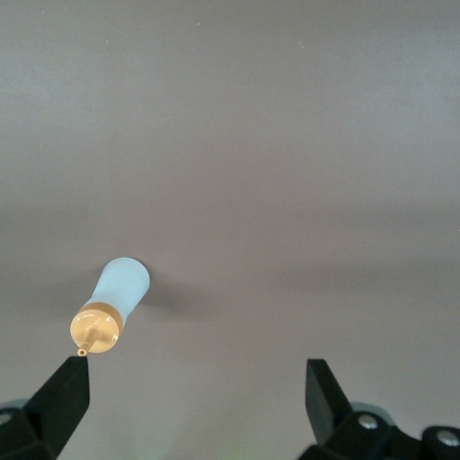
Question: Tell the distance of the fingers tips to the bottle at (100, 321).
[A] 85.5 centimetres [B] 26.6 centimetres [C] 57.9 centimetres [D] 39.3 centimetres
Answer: [B]

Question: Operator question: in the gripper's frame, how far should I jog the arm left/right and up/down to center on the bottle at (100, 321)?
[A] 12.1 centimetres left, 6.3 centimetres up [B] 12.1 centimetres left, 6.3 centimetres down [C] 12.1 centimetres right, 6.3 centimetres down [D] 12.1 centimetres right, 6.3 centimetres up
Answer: [B]

